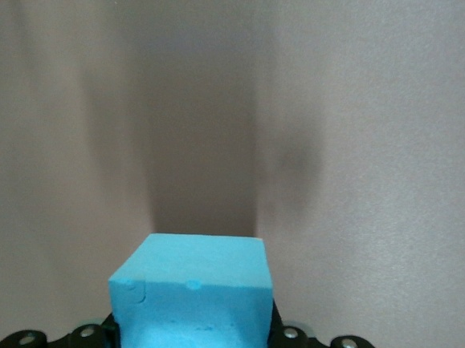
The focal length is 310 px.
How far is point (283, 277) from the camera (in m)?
0.199
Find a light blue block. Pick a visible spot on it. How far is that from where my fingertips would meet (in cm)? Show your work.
Where the fingertips would meet: at (200, 313), depth ≈ 16.4 cm
Light blue block: at (191, 296), depth ≈ 11.3 cm
Ahead = object depth − fingertip depth = 11.3 − 16.4 = -5.1 cm
Right of the fingertips ≈ 0.0 cm
Down from the fingertips ≈ -2.6 cm
Total distance = √(ahead² + right² + down²) = √((-5.1)² + 0.0² + (-2.6)²) = 5.7 cm
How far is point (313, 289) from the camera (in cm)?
19.5
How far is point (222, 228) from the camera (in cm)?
20.2
